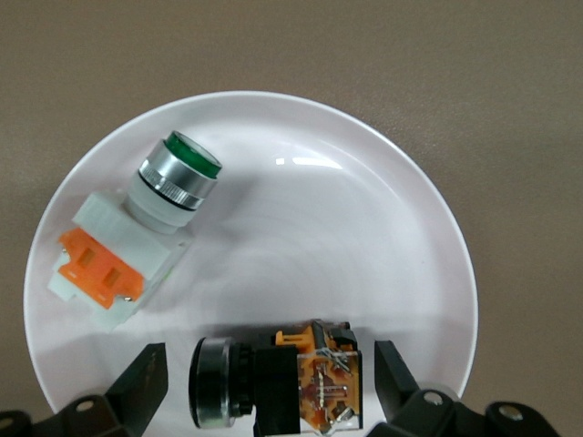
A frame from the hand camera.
* **offset from gripper axis to the green cap seen at column 193, row 155:** left by 2.7 cm and up by 8.7 cm
* **nearer jaws the white plate seen at column 364, row 228 vs the orange switch seen at column 283, row 382:** the orange switch
* **camera depth of the green cap seen at column 193, row 155:** 13.1 cm
